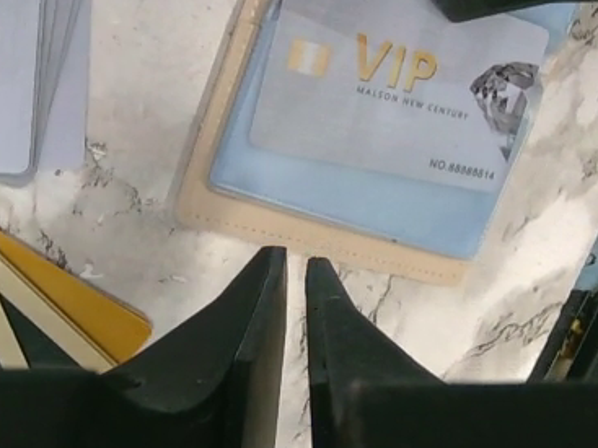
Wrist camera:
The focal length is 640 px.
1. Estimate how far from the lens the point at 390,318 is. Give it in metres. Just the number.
0.222
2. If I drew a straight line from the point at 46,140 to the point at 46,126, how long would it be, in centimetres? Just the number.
0.4
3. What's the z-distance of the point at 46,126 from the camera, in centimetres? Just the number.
16.4
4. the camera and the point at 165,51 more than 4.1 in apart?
yes
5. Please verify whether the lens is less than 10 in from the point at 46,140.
yes
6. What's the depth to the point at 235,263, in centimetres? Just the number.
19.6
